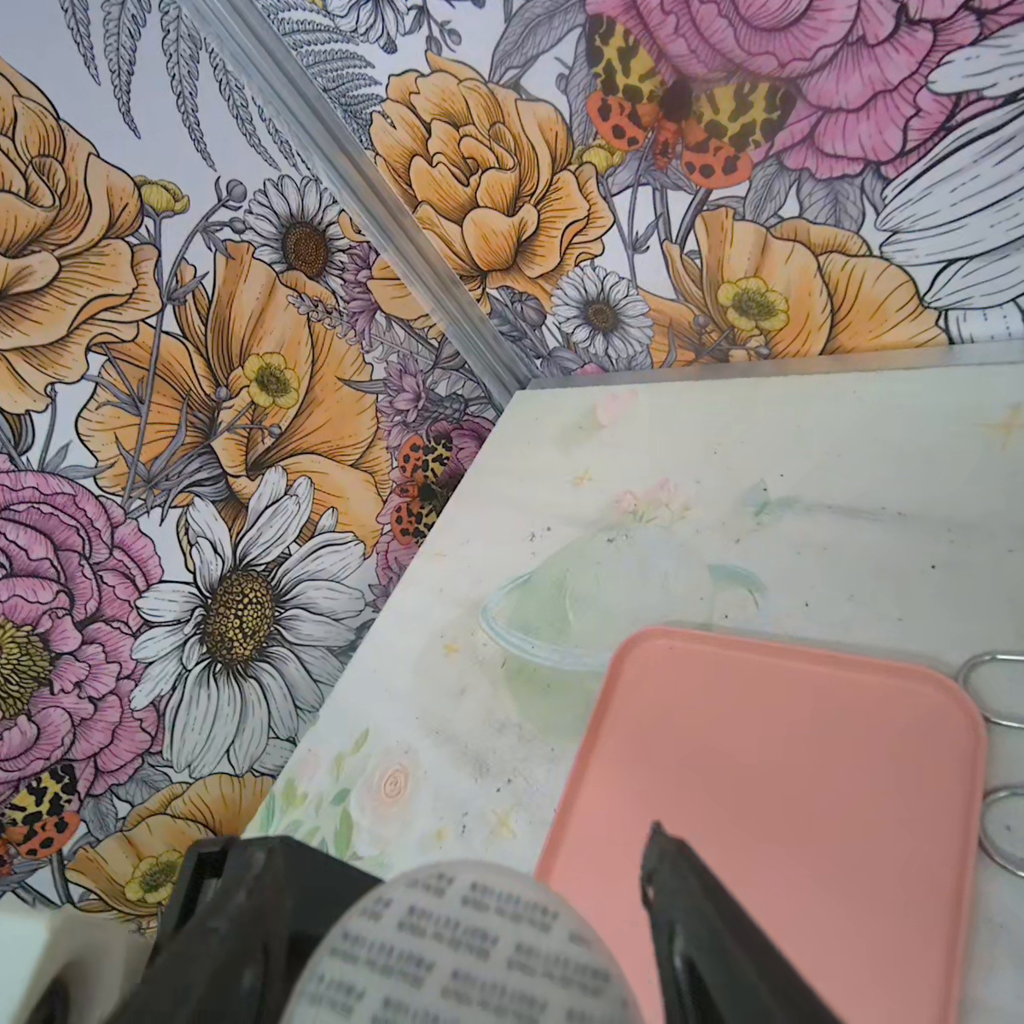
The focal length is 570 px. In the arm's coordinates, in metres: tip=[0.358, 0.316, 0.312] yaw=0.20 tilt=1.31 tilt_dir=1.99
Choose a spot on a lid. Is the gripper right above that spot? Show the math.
Lid: at (462, 959)
Spot straight below the gripper: (473, 862)
Error right in the picture ≈ 0.002 m
Error up in the picture ≈ -0.014 m
Picture right, in the arm's axes = (cos(yaw), sin(yaw)) = (cos(0.20), sin(0.20)) = (0.980, 0.199)
Picture up, in the arm's axes = (-sin(yaw), cos(yaw)) = (-0.199, 0.980)
Move = error right × picture right + error up × picture up = 0.002 × (0.980, 0.199) + (-0.014) × (-0.199, 0.980) = (0.005, -0.013) m
New position = tip + move = (0.358, 0.316) + (0.005, -0.013) = (0.363, 0.303) m
Distance to move = √(0.005² + (-0.013)²) = 0.014 m
Lined up (within 0.02 m)? 0.014 < 0.02, so yes
